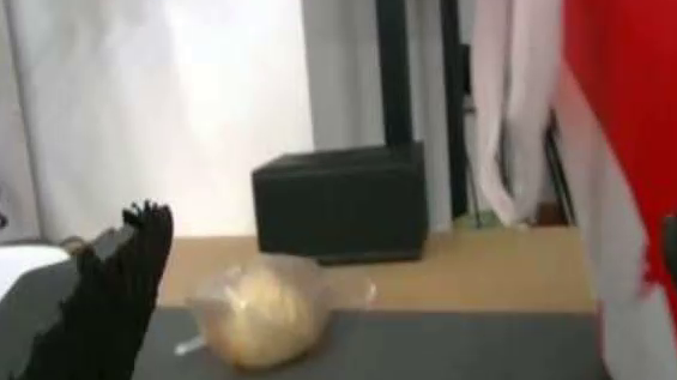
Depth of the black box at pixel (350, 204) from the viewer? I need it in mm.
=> 687 mm
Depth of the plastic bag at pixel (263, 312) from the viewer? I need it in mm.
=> 455 mm
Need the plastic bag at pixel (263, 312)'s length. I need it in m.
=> 0.112 m
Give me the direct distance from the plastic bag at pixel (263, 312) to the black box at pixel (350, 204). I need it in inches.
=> 9.8 in
